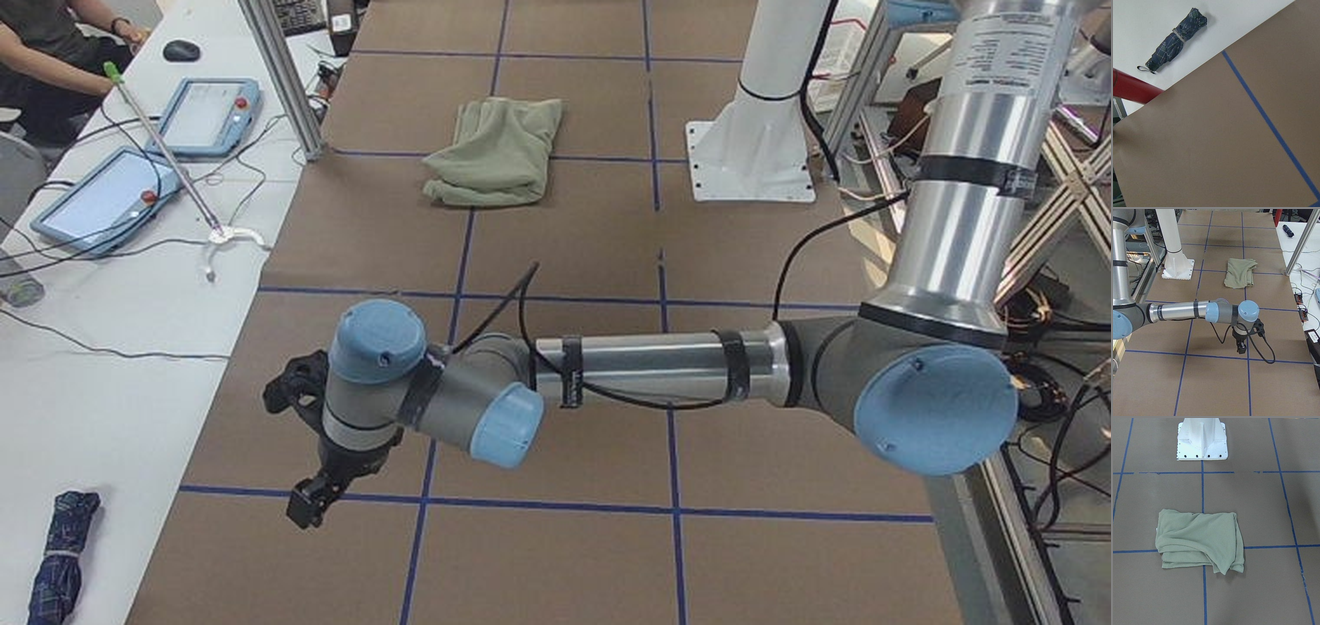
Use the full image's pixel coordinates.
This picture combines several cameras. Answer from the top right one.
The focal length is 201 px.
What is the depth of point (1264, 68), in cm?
45.7
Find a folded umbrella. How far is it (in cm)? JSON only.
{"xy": [1176, 38], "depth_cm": 55.8}
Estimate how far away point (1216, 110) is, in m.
0.464
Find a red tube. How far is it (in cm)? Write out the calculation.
Pixel: (1126, 88)
Edges: (1125, 99), (1134, 77)
Size in the image = √((1134 - 1125)² + (99 - 77)²) = 24 px
Real size ≈ 5.3 cm
Distance = focal length × real size / size in the image = 201 × 5.3 / 24 = 44.4 cm
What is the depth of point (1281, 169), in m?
0.397
